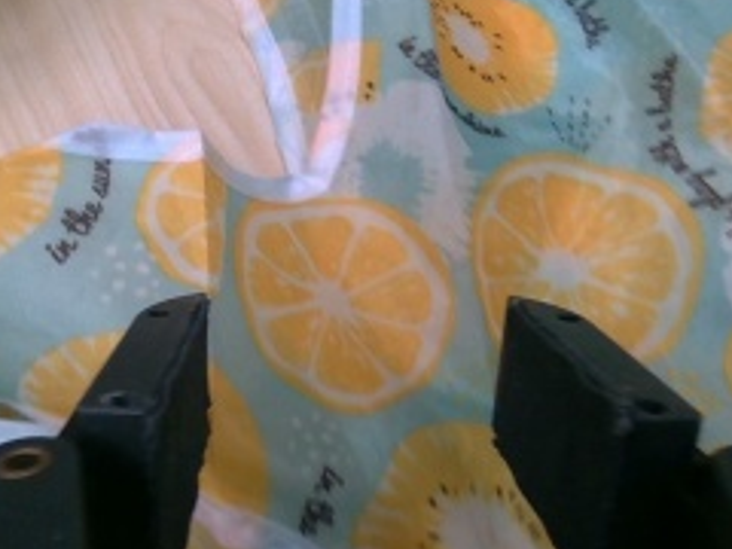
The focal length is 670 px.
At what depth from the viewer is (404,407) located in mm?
127

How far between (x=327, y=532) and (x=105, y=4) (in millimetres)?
154

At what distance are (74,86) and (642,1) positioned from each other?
14.7 centimetres

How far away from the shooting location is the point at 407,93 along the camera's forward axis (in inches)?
6.39

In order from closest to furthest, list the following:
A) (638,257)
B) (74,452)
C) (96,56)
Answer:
(74,452) → (638,257) → (96,56)

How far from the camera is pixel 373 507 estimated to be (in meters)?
0.12

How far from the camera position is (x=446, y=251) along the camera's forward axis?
15.1 centimetres

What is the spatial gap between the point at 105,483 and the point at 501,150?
0.12m

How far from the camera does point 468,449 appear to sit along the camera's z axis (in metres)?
0.12

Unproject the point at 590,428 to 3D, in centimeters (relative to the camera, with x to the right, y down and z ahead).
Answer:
(2.5, 1.8, 7.8)

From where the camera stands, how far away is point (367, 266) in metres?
0.15

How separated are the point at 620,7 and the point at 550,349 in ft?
0.40

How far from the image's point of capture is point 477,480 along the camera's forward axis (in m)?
0.12

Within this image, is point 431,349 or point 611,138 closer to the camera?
point 431,349

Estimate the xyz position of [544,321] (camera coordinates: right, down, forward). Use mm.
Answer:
(24, 7, 94)

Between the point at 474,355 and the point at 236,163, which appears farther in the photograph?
the point at 236,163

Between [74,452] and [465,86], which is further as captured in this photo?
[465,86]

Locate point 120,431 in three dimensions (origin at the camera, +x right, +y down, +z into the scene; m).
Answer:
(-0.025, 0.016, 0.066)

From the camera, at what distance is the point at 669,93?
16.6 cm

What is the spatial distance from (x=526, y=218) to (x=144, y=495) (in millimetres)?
114

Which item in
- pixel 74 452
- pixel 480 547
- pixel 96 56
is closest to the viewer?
pixel 74 452

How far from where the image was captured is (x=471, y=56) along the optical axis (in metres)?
0.17
